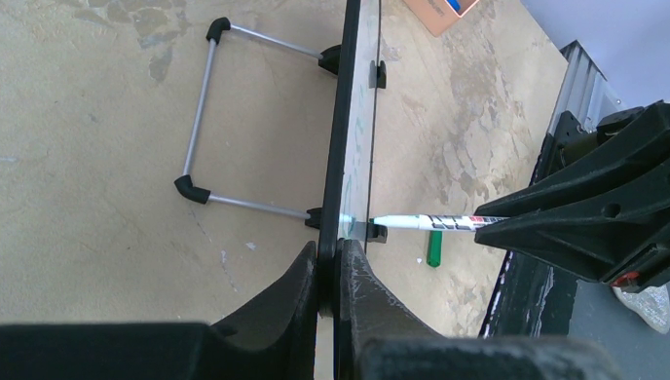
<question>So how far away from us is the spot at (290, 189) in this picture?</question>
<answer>About 34.6 cm from the camera.</answer>
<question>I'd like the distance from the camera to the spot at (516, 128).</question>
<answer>Roughly 55.1 cm.</answer>
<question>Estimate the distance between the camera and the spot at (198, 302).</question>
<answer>28.5 cm, roughly.</answer>
